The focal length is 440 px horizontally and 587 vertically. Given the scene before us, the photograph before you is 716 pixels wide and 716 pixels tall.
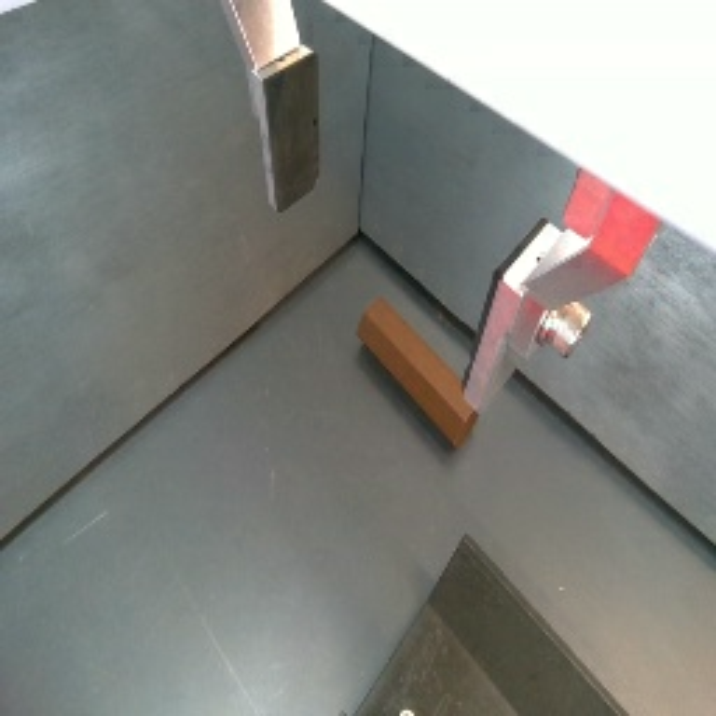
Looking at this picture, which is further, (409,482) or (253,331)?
(253,331)

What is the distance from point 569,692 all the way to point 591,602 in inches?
2.43

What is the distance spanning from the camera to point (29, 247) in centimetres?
27.7

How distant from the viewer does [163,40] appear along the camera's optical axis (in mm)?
312

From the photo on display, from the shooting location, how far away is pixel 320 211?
0.384 m

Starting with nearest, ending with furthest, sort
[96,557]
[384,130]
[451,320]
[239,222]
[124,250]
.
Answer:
[96,557]
[124,250]
[239,222]
[451,320]
[384,130]

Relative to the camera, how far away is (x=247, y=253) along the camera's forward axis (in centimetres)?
35.1

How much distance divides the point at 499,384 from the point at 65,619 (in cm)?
27.6

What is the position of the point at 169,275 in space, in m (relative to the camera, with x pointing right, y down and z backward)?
(-0.133, -0.047, -0.321)

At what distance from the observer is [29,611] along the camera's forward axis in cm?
26.4

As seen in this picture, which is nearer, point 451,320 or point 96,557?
point 96,557

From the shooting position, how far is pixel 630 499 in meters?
0.298

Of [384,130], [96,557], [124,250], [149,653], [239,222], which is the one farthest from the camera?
[384,130]

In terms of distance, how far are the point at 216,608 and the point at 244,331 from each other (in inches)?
6.27

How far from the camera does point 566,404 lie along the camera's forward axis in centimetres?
31.7

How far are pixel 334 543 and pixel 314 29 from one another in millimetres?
316

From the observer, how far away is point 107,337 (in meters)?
0.302

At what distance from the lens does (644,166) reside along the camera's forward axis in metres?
0.062

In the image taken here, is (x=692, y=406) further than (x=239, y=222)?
No

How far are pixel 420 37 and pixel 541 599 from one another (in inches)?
10.46

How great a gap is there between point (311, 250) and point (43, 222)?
7.64 inches

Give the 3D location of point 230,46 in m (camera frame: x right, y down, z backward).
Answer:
(-0.092, -0.183, -0.336)

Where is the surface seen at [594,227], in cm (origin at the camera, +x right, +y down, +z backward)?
(5.2, -2.1, -9.2)
